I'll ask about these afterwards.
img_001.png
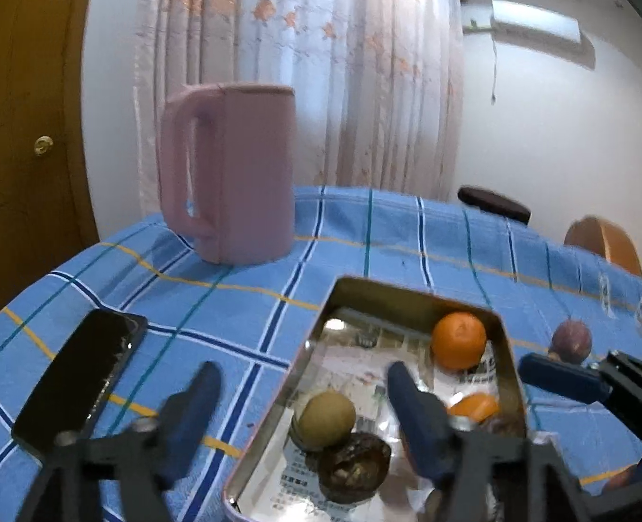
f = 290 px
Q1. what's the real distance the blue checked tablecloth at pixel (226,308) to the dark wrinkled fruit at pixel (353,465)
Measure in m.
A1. 0.186 m

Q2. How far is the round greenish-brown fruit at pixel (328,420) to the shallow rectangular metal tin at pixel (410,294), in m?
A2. 0.142 m

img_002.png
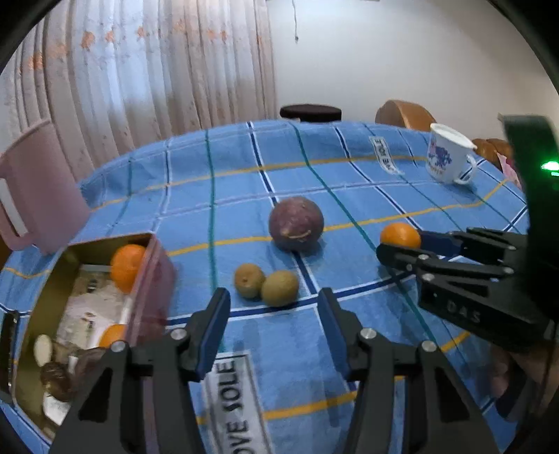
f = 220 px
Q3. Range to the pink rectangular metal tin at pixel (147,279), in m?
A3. 0.134 m

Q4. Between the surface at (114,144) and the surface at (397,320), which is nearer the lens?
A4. The surface at (397,320)

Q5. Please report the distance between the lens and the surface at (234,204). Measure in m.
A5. 0.264 m

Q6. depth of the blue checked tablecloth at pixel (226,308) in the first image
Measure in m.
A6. 0.255 m

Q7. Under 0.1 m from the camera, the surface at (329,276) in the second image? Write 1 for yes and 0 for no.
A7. 0

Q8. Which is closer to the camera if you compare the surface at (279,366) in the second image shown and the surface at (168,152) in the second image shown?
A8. The surface at (279,366) in the second image shown

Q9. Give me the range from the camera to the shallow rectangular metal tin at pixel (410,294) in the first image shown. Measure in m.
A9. 0.234 m

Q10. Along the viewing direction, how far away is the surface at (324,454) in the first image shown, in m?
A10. 0.120 m

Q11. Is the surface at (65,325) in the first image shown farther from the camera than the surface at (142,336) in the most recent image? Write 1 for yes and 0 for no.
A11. 1

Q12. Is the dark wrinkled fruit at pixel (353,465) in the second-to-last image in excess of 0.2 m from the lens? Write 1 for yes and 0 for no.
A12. 0

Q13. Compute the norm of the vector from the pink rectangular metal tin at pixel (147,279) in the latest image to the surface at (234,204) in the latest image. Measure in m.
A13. 0.156 m

